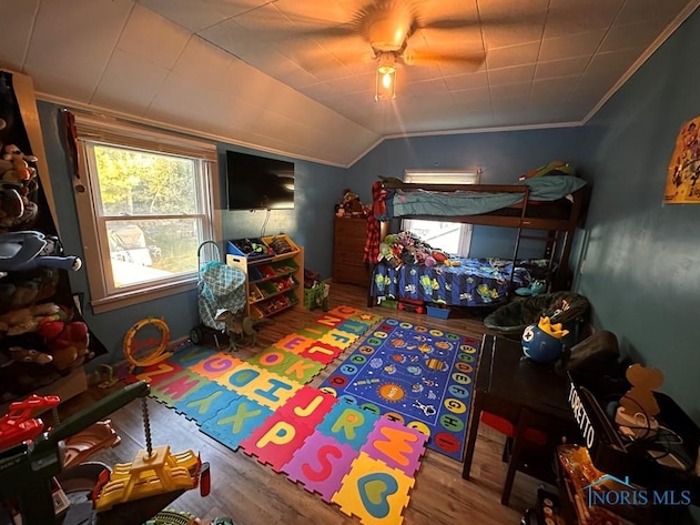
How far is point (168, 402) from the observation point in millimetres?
2005

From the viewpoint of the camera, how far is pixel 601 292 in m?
1.91

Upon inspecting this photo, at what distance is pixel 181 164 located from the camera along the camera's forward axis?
8.70 feet

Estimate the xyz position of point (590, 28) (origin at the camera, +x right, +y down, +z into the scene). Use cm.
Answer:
(136, -132, 157)

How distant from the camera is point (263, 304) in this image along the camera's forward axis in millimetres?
3300

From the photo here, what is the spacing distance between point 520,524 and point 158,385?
96.3 inches

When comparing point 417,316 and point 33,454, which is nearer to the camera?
point 33,454

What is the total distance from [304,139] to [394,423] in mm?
3284

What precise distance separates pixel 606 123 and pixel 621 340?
6.77 feet

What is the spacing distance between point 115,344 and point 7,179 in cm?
137

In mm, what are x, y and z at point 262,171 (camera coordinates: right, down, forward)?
(-989, -1027, 3145)

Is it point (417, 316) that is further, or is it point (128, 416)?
point (417, 316)

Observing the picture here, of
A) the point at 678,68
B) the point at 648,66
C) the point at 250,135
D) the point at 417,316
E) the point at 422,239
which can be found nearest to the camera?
the point at 678,68

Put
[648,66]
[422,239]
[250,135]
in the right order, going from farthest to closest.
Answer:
[422,239], [250,135], [648,66]

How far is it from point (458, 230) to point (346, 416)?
3.24 m

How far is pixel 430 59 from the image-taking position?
6.52 ft

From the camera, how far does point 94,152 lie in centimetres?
204

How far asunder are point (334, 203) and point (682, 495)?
449 cm

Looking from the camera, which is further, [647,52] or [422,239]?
[422,239]

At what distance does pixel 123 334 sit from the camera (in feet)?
7.60

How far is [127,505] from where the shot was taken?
757 millimetres

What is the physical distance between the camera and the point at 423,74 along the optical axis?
224 centimetres

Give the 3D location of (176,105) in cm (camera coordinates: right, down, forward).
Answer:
(-140, -127, 226)
